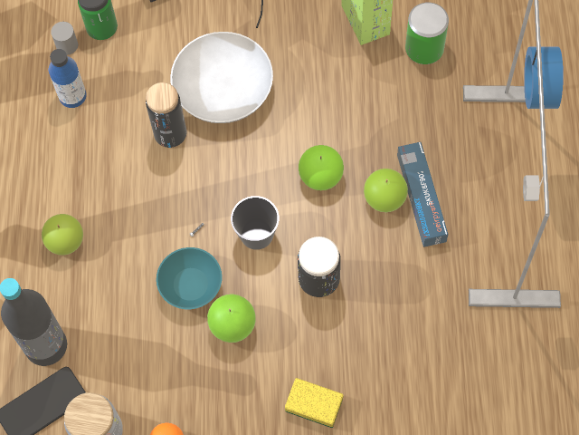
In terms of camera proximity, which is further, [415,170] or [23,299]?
[415,170]

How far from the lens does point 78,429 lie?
7.293ft

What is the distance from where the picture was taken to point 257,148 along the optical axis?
2525 mm

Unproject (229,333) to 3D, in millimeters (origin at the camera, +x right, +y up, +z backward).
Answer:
(-103, -197, -2322)

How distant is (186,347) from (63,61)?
0.56 metres

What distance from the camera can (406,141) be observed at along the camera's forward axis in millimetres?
2523

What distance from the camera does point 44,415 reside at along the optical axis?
2.33m

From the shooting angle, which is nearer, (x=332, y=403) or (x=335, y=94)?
(x=332, y=403)

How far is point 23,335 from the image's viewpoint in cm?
221.3

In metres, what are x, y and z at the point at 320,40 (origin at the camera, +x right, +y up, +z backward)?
(0.060, 0.339, -2.610)

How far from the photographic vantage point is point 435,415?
2323 millimetres

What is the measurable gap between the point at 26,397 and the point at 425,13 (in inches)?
39.12

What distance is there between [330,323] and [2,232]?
2.036 feet

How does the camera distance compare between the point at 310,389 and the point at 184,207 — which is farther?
the point at 184,207

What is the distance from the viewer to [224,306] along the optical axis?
232.7 cm

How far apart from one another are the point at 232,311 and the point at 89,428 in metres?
0.31

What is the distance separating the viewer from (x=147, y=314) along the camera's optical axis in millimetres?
2405

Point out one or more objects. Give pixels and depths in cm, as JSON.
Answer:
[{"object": "sponge", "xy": [314, 402], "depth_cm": 230.9}, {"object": "nut", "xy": [531, 188], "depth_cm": 212.1}]
